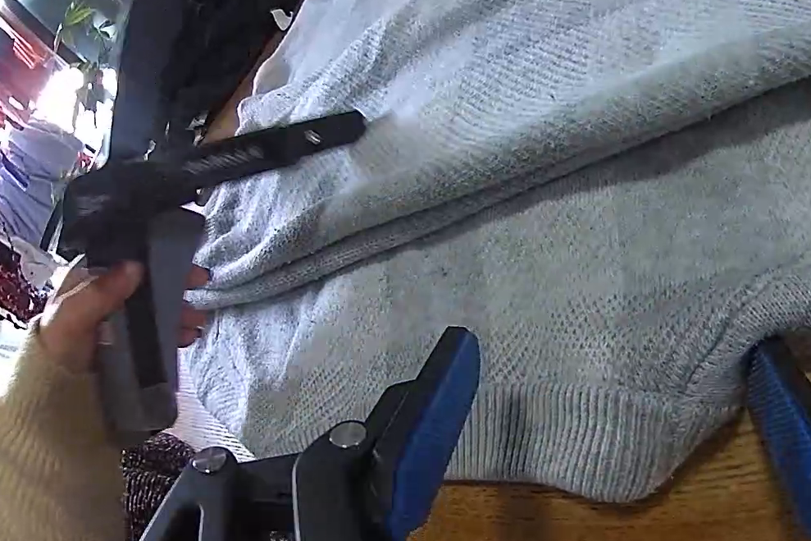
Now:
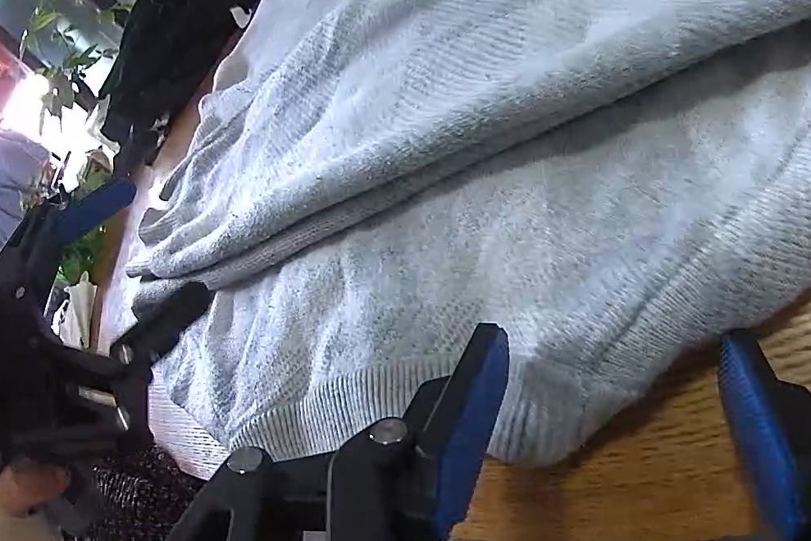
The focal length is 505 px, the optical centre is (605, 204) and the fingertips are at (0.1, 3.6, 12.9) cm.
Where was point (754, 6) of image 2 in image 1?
out of view
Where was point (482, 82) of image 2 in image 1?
[546, 102]
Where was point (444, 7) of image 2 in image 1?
[500, 20]
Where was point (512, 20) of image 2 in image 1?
[574, 37]
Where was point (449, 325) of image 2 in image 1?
[508, 353]
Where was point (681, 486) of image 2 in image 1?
[745, 524]
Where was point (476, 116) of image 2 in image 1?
[541, 140]
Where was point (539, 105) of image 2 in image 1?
[611, 131]
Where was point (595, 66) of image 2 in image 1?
[670, 92]
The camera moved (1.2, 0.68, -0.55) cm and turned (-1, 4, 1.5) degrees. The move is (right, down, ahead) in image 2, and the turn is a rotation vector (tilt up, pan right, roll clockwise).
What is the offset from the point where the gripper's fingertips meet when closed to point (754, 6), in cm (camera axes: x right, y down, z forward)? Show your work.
Same point in image 1: out of view, so can't triangulate
Depth by eye ≈ 15.5 cm
Right of the camera ≈ 5.0 cm
Down from the camera ≈ -6.6 cm
From the fingertips = (right, down, depth) − fingertips = (5.0, -6.6, 15.5) − (0.1, 3.6, 12.9) = (4.9, -10.2, 2.6) cm
Between the fingers? no
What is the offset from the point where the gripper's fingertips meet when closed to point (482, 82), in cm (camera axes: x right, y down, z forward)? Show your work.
Same point in image 1: (546, 102)
Lens distortion: too large to triangulate
Depth by eye ≈ 19.3 cm
Right of the camera ≈ -4.9 cm
Down from the camera ≈ -4.9 cm
From the fingertips = (right, down, depth) − fingertips = (-4.9, -4.9, 19.3) − (0.1, 3.6, 12.9) = (-5.0, -8.5, 6.4) cm
Between the fingers? no
